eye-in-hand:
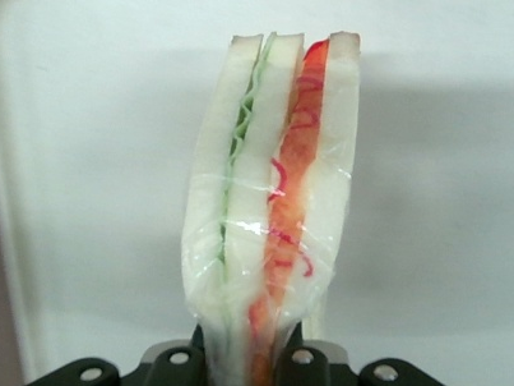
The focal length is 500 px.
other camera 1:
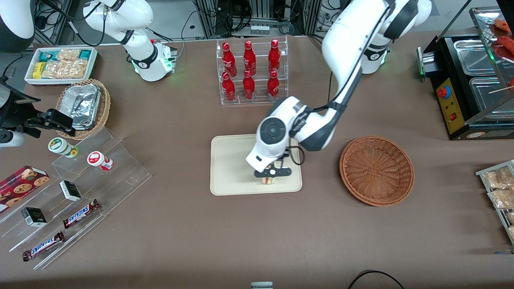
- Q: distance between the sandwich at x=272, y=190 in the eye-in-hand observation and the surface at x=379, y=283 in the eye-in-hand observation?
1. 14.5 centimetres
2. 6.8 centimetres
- 1
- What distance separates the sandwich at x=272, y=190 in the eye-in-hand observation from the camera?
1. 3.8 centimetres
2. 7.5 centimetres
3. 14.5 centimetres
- 3
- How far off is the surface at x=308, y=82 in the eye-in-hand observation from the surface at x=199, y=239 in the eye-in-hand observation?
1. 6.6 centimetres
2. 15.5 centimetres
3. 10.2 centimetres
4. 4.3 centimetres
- 1
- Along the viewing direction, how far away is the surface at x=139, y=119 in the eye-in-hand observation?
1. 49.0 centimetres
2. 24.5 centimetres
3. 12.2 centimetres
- 2
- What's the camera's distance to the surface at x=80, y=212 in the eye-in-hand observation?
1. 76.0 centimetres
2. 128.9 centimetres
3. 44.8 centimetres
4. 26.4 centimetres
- 4
